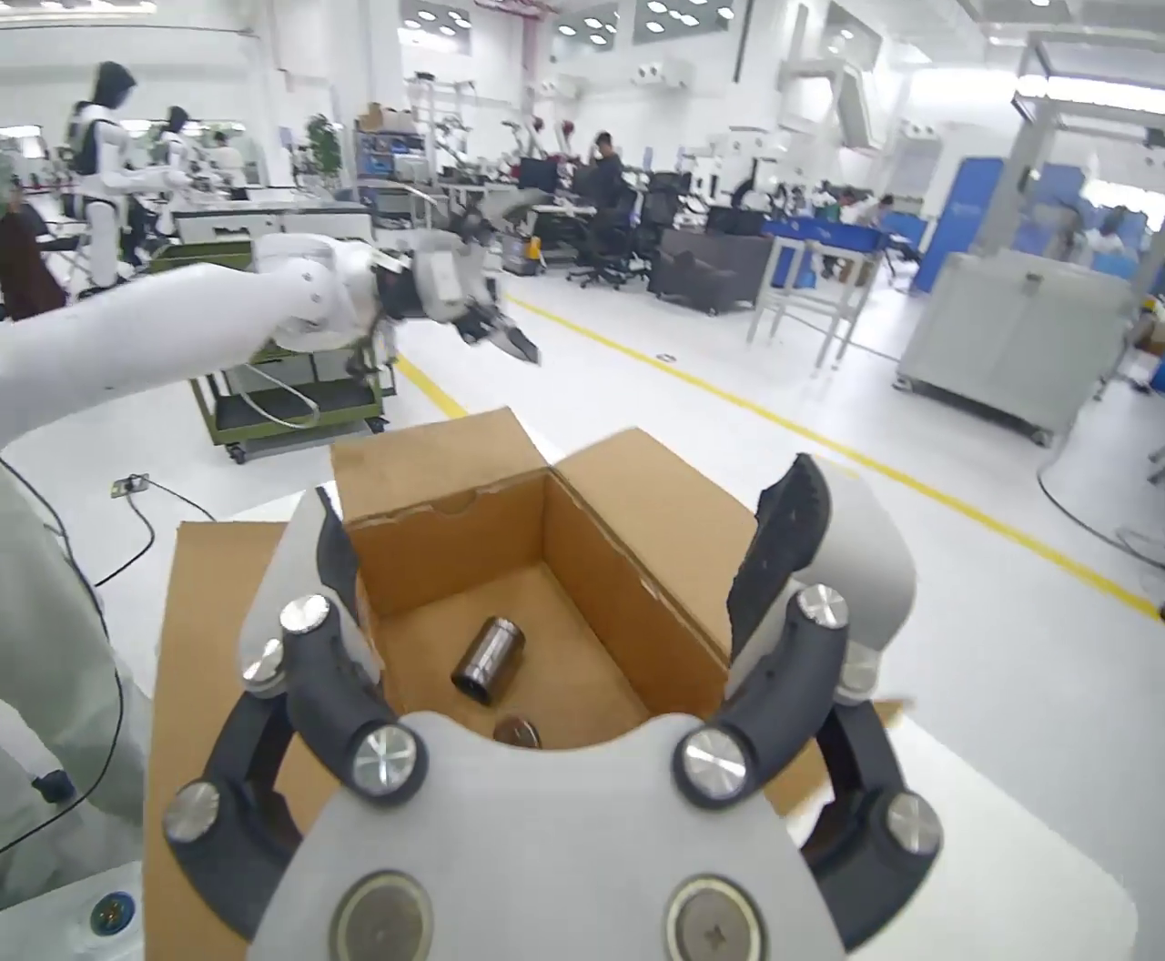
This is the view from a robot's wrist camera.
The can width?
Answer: About 0.055 m.
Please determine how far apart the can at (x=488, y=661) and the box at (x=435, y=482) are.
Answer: About 0.188 m.
